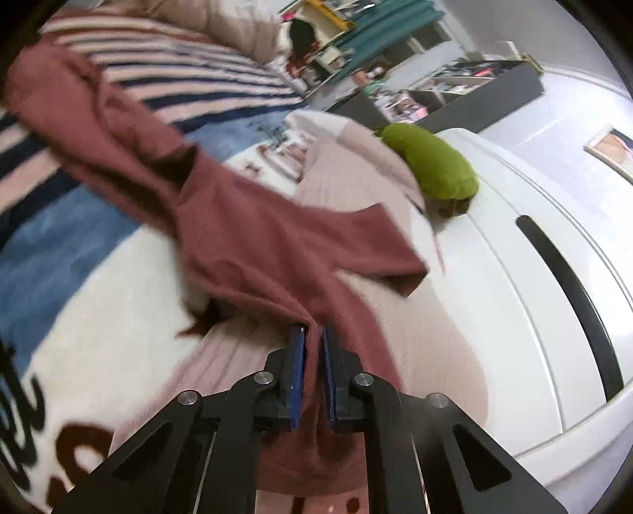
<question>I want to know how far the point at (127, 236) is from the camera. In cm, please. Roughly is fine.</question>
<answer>around 14cm</answer>
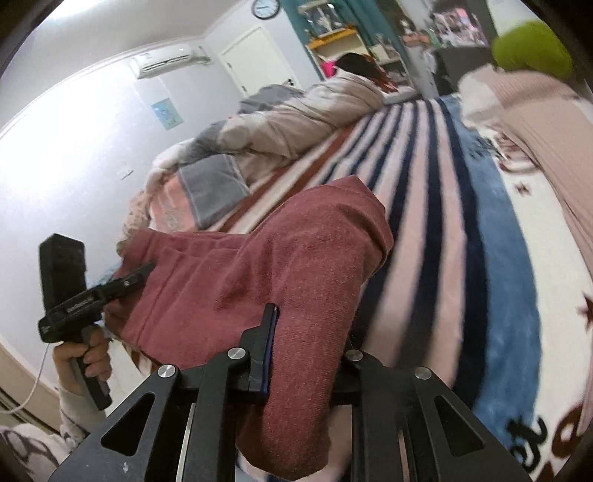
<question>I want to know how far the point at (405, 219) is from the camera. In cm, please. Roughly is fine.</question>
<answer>around 32cm</answer>
